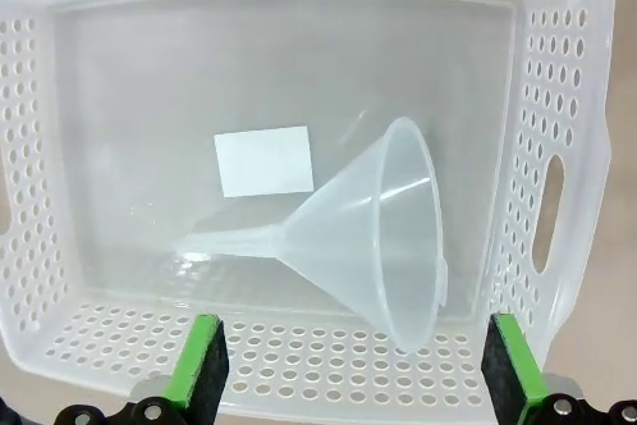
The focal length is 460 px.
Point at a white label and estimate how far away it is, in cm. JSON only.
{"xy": [265, 161], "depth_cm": 24.6}
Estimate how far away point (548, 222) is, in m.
0.252
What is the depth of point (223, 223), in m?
0.261
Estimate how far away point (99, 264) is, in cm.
27.5
